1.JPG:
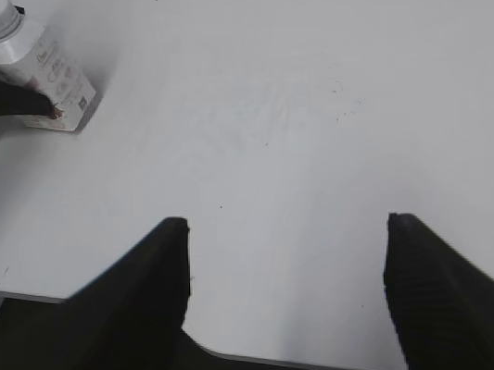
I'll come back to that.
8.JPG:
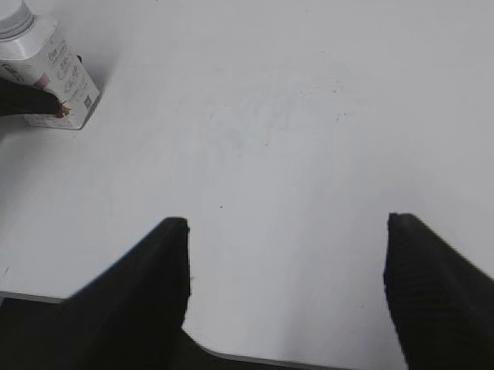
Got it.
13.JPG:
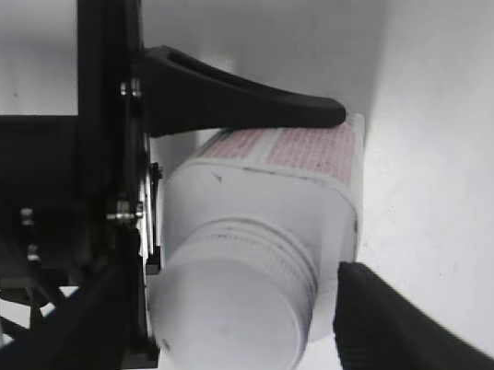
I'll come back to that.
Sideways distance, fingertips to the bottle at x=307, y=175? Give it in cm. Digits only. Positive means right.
+2.0
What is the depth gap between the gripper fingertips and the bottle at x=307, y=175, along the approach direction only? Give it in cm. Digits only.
1.0
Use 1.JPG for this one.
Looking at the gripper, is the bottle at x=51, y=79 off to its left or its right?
left
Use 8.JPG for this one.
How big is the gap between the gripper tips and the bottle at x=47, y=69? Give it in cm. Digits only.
36.0
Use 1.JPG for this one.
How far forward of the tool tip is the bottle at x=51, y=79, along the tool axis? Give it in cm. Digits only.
30.4
